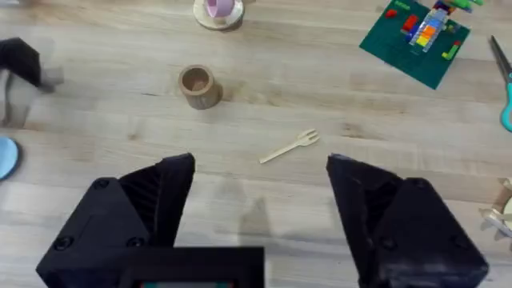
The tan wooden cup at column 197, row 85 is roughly 5.6 cm across.
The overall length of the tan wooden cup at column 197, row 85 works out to 7.9 cm.
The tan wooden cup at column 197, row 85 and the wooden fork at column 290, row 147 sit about 19.4 cm from each other.
